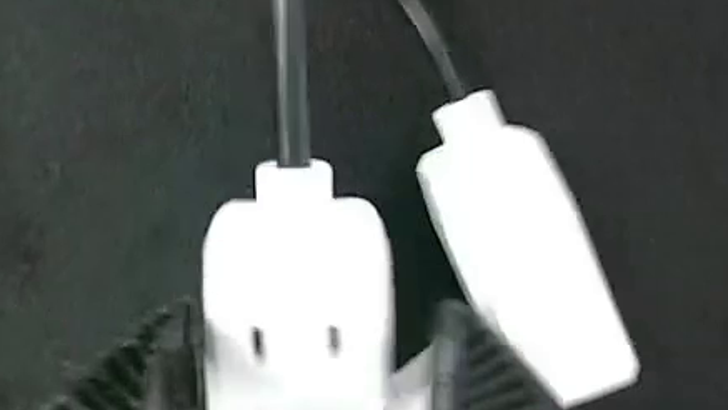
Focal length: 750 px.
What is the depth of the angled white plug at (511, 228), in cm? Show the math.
Actual size: about 5.5 cm
Opposite edges: (457, 102), (585, 401)
Size in pixels = sqrt((585 - 457)^2 + (401 - 102)^2) = 325 px
Depth = focal length * actual size / size in pixels = 750 * 5.5 / 325 = 12.7 cm
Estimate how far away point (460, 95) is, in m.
0.148
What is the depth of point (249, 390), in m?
0.115
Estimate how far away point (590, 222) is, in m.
0.152
